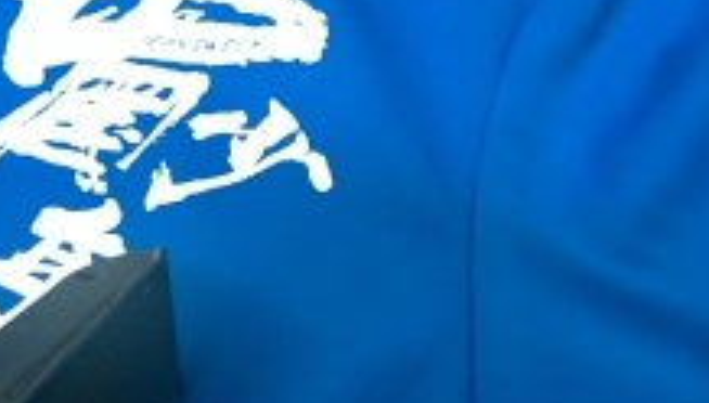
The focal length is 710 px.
Q: Estimate the distance between the camera and the point at <593, 17>. Give it in meters. Roughly is fine. Use a full sentence.
A: The range from the camera to the point at <593, 17> is 0.13m.
Q: the depth at the lettering at <138, 95> (meters)? Roughly is fine. Use a full sentence.
A: The estimated depth of the lettering at <138, 95> from the camera is 0.12m.
Q: What's the camera depth reading for the point at <694, 307> (meters)? Roughly is fine. Use a full sentence.
A: From the viewpoint of this photo, the point at <694, 307> is 0.09m away.
Q: Depth of the point at <378, 76> from the viewer (meters)? Roughly is fine. Use a full sentence.
A: The distance between the camera and the point at <378, 76> comes out to 0.12m.
Q: how about the point at <60, 206>, is it farther than 0.07m from the camera
A: Yes
Q: If you measured straight from the lettering at <138, 95> to the point at <694, 307> with a ruler, what would you get (meters)? Roughly is fine. Use a full sentence.
A: The direct distance between the lettering at <138, 95> and the point at <694, 307> works out to 0.09m.
Q: Find the depth of the point at <203, 375>. Give it in meters. Roughly is fine. Use a full sentence.
A: In this image, the depth of the point at <203, 375> is roughly 0.10m.
